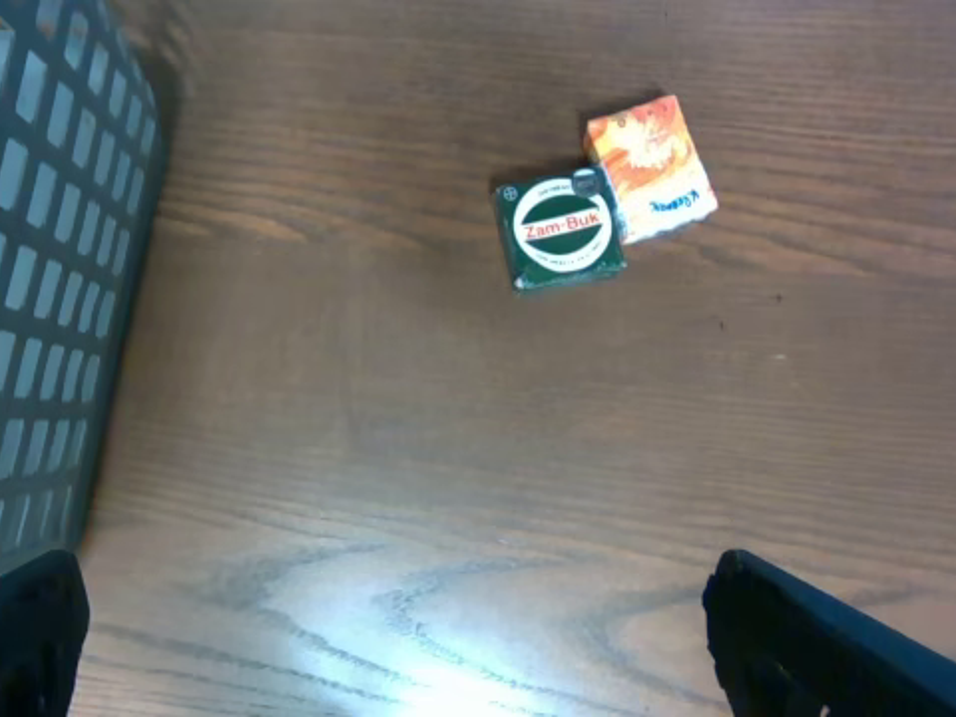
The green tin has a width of 7 centimetres.
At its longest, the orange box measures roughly 7 centimetres.
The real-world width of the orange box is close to 5 centimetres.
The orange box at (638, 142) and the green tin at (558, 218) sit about 6 centimetres from each other.
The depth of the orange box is 37 centimetres.
